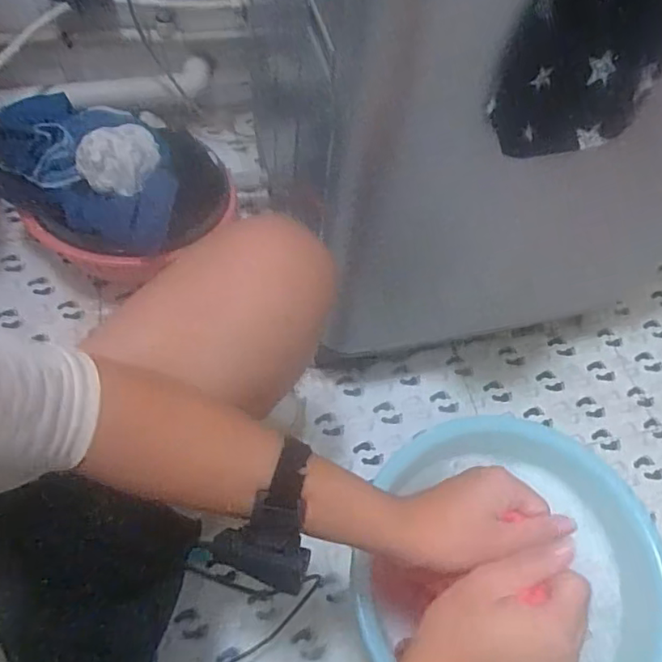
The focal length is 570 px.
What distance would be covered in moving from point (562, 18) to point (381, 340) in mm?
573

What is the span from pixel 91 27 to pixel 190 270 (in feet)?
2.854

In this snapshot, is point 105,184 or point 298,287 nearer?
point 298,287

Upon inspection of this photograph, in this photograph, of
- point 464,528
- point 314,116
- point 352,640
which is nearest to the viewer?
point 464,528

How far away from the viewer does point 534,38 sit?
0.413m

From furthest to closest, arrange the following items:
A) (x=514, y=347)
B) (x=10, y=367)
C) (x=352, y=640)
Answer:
(x=514, y=347), (x=352, y=640), (x=10, y=367)

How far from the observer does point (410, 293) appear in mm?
874

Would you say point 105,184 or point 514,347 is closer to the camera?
point 105,184

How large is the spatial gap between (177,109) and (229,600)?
936mm

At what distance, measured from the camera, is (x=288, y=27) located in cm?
109.1

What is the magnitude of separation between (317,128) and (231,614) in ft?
3.034

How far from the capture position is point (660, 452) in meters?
0.936

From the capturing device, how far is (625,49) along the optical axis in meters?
0.415

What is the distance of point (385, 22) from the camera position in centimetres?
112.6

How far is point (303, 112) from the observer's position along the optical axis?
1.186m

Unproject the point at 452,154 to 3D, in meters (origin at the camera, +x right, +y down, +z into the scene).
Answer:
(0.156, -0.226, 0.729)

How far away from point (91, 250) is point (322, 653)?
2.189ft

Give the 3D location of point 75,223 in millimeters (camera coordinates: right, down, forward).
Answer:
(-390, -164, 869)

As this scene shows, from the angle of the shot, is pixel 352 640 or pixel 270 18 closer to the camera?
pixel 352 640

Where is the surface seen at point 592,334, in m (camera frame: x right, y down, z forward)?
(0.473, 0.007, 1.027)

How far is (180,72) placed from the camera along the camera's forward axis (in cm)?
114.3

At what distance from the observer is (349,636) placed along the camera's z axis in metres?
0.764

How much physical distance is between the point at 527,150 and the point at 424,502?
0.300 m
